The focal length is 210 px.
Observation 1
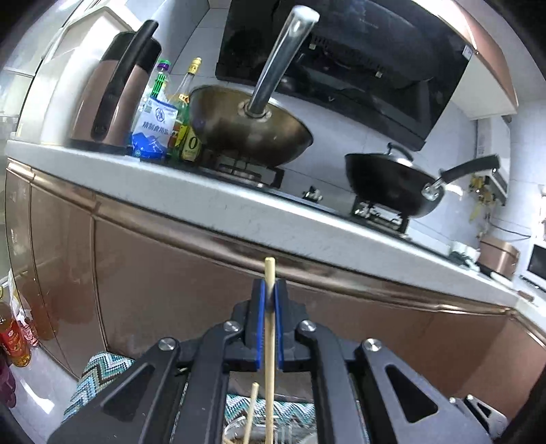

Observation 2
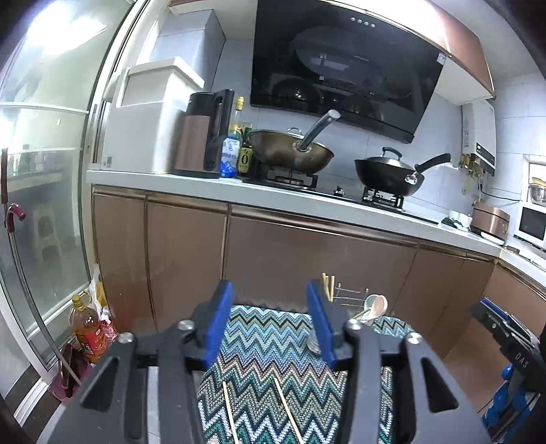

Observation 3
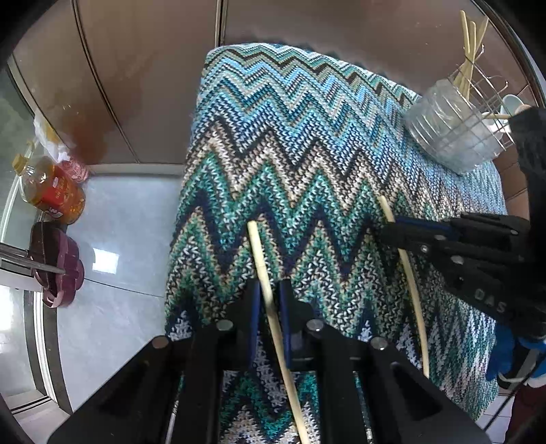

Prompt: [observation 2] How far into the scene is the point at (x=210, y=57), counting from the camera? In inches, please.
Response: 30 inches

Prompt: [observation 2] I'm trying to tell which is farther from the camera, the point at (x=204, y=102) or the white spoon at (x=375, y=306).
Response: The point at (x=204, y=102)

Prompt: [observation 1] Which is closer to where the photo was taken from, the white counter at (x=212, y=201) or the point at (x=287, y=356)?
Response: The point at (x=287, y=356)

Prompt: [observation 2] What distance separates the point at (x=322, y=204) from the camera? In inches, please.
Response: 20 inches

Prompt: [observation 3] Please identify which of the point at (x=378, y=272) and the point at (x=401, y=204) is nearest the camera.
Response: The point at (x=378, y=272)

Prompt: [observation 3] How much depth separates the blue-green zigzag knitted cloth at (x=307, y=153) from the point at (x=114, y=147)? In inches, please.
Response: 11 inches

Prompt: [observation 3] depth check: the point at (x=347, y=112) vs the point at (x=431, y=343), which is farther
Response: The point at (x=347, y=112)

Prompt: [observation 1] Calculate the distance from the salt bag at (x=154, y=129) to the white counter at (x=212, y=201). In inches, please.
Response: 15 inches

